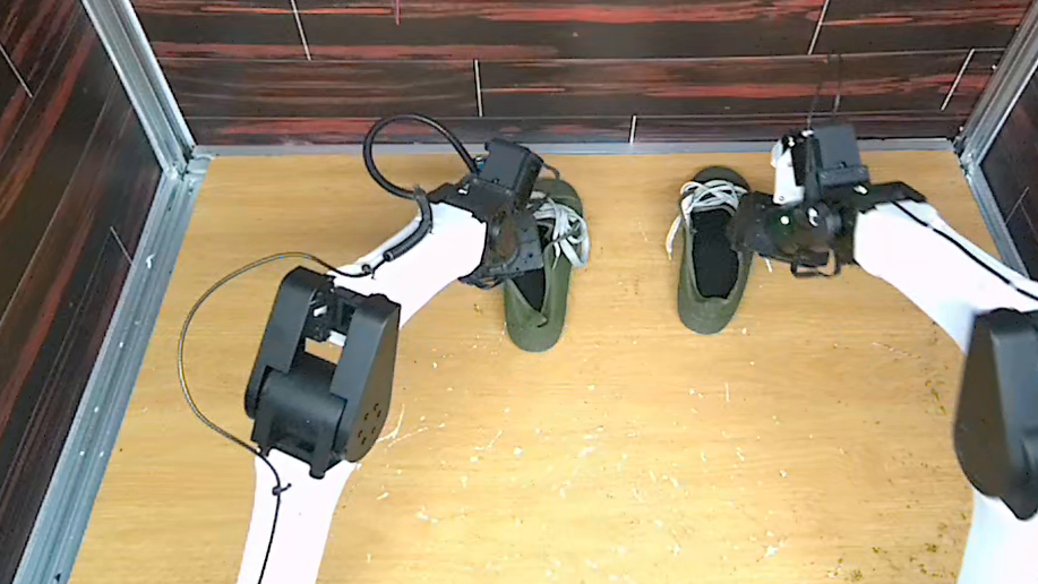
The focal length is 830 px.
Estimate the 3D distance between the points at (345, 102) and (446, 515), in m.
0.595
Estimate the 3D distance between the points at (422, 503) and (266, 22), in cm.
62.1
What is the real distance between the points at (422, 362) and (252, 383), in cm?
40.2
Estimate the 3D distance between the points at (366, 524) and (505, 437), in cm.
17.6
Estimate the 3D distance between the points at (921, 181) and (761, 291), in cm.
33.0
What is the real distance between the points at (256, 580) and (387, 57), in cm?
69.3
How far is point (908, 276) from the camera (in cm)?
65.4
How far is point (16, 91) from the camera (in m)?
0.891
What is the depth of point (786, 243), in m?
0.864
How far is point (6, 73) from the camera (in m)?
0.876
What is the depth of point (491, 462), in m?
0.925
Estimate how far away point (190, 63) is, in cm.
113.2
